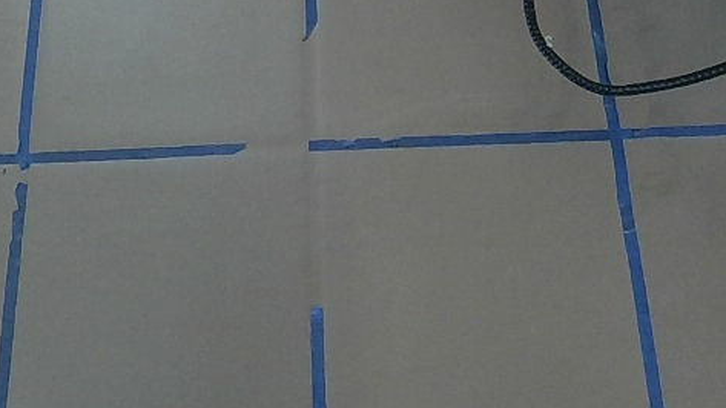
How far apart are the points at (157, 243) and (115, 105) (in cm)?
13.0
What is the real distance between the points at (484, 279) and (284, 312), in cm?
15.6
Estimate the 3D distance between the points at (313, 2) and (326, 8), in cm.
1.2
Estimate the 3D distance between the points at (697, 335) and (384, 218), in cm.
25.1
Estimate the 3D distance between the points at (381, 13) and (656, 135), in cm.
25.3
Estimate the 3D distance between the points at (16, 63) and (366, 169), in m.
0.321
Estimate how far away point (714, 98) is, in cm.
88.1
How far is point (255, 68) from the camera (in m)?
0.915
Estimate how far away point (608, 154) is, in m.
0.866
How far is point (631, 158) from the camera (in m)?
0.864
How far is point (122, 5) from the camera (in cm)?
95.0
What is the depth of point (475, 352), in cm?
80.3
